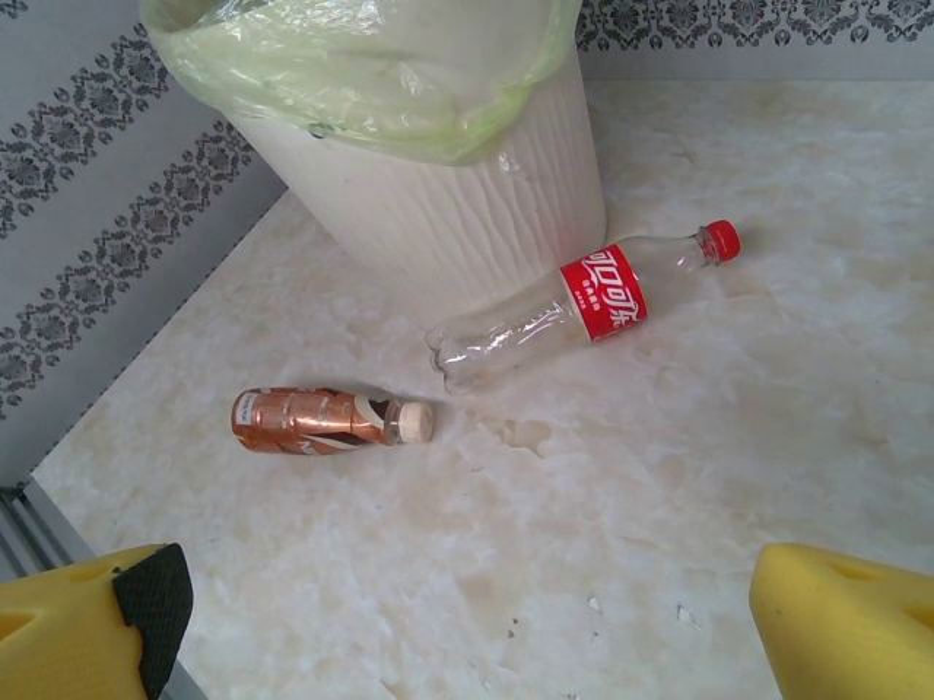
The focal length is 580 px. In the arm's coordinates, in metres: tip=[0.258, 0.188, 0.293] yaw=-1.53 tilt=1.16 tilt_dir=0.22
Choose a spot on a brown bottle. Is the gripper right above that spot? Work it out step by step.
Brown bottle: at (314, 419)
Going straight down, the gripper lands: below the image
Gap right in the image ≈ -0.219 m
Gap up in the image ≈ 0.213 m
Image right, in the arm's axes = (cos(yaw), sin(yaw)) = (cos(-1.53), sin(-1.53)) = (0.041, -0.999)
Image up, in the arm's axes = (-sin(yaw), cos(yaw)) = (0.999, 0.041)
Move = gap right · image right + gap up · image up = -0.219 · (0.041, -0.999) + 0.213 · (0.999, 0.041) = (0.204, 0.228) m
New position = tip + move = (0.258, 0.188) + (0.204, 0.228) = (0.462, 0.416) m
Length of the move = √(0.204² + 0.228²) = 0.306 m
Lined up (within 0.02 m)? 0.306 ≥ 0.02, so no
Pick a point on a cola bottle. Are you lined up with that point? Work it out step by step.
Cola bottle: at (584, 299)
Going straight down, the gripper lands: below the image
Gap right in the image ≈ 0.003 m
Gap up in the image ≈ 0.259 m
Image right, in the arm's axes = (cos(yaw), sin(yaw)) = (cos(-1.53), sin(-1.53)) = (0.041, -0.999)
Image up, in the arm's axes = (-sin(yaw), cos(yaw)) = (0.999, 0.041)
Move = gap right · image right + gap up · image up = 0.003 · (0.041, -0.999) + 0.259 · (0.999, 0.041) = (0.259, 0.008) m
New position = tip + move = (0.258, 0.188) + (0.259, 0.008) = (0.517, 0.196) m
Length of the move = √(0.259² + 0.008²) = 0.259 m
Lined up (within 0.02 m)? 0.259 ≥ 0.02, so no
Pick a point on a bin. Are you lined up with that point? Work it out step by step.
Bin: at (482, 190)
Going straight down, the gripper lands: below the image
Gap right in the image ≈ -0.037 m
Gap up in the image ≈ 0.278 m
Image right, in the arm's axes = (cos(yaw), sin(yaw)) = (cos(-1.53), sin(-1.53)) = (0.041, -0.999)
Image up, in the arm's axes = (-sin(yaw), cos(yaw)) = (0.999, 0.041)
Move = gap right · image right + gap up · image up = -0.037 · (0.041, -0.999) + 0.278 · (0.999, 0.041) = (0.276, 0.048) m
New position = tip + move = (0.258, 0.188) + (0.276, 0.048) = (0.534, 0.236) m
Length of the move = √(0.276² + 0.048²) = 0.280 m
Lined up (within 0.02 m)? 0.280 ≥ 0.02, so no
